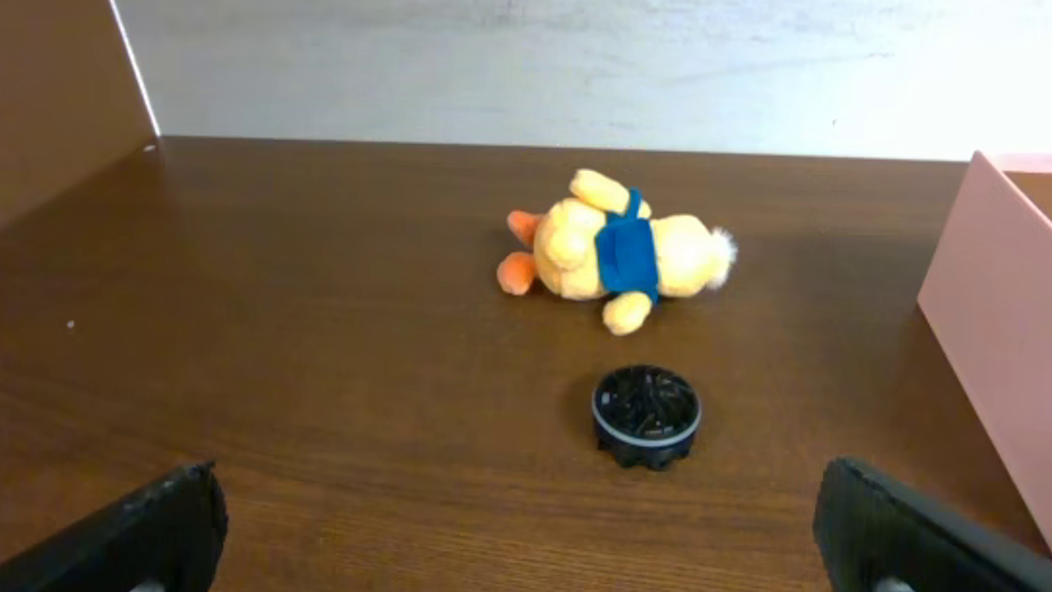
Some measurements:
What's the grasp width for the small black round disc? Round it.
About 5 centimetres, judging by the image.
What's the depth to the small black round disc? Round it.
Somewhere near 30 centimetres.
